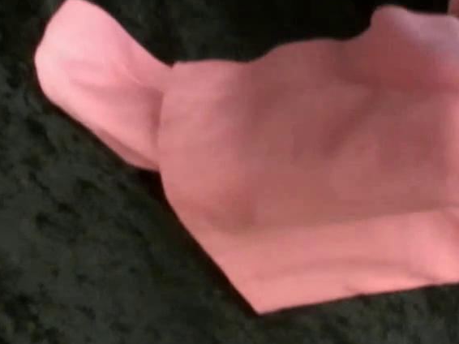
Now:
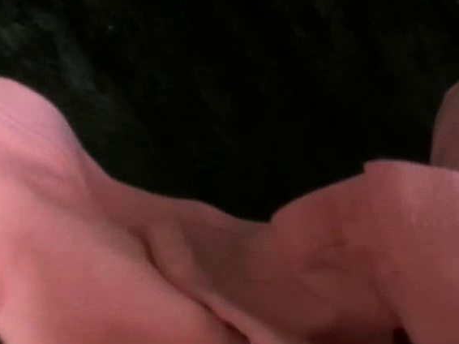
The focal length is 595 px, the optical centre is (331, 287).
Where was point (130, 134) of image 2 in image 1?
[234, 41]
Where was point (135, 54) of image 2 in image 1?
out of view
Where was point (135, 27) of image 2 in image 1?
out of view
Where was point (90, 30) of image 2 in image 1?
out of view
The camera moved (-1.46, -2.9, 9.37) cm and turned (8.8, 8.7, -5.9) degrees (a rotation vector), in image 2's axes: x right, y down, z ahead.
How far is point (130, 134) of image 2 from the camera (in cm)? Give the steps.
In image 1: (234, 41)
Lens distortion: small
With the camera's turn undone = (234, 41) rotated by (-8.8, -8.7, 5.9) degrees = (167, 123)
Shift in x = 167 − 130 = 37 px
Pixels from centre = 167 − 331 = -164 px
Depth = (focal length × move right − pixels from centre × move ahead) / shift = (595 × (-1.46) − (-164) × 9.37) / 37 = (-868.7 − (-1536.68)) / 37 = 667.98 / 37 = 18.1 cm
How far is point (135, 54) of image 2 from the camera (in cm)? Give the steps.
In image 1: out of view, so can't triangulate
Estimated depth ≈ 17.7 cm
